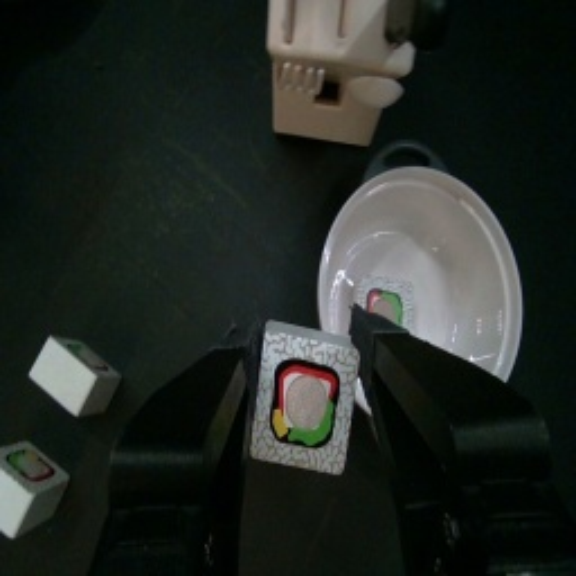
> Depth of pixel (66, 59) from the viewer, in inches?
11.3
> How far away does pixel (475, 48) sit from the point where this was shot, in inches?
11.6
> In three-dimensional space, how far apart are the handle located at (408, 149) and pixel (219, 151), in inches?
5.7
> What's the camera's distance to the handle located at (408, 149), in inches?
10.5
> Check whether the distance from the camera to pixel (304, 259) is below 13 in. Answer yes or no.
Yes
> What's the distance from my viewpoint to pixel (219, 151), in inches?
10.8
